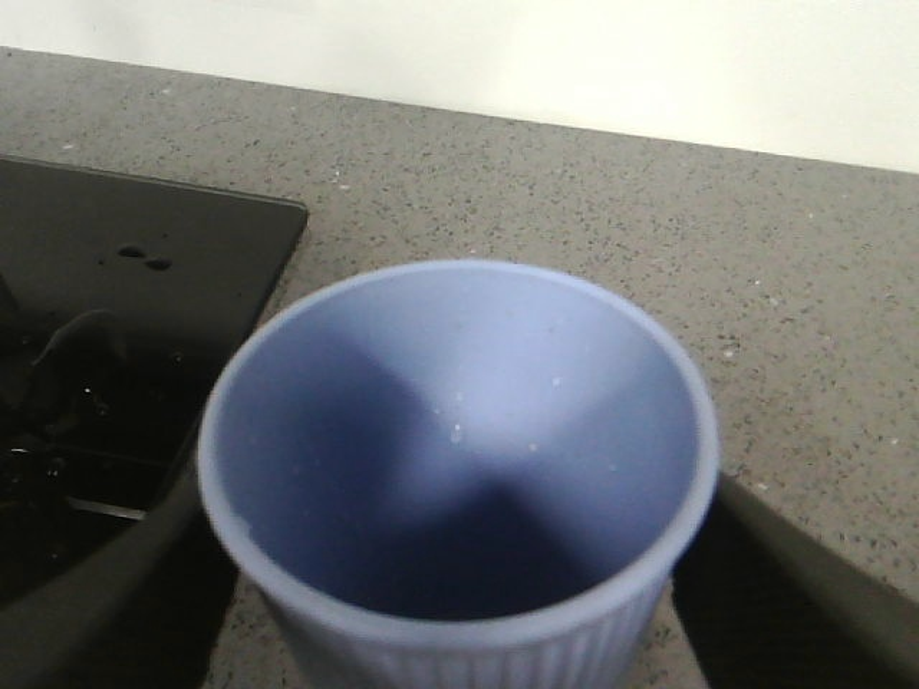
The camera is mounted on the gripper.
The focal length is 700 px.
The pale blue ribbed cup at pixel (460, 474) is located 3 cm from the end effector's fingertips.
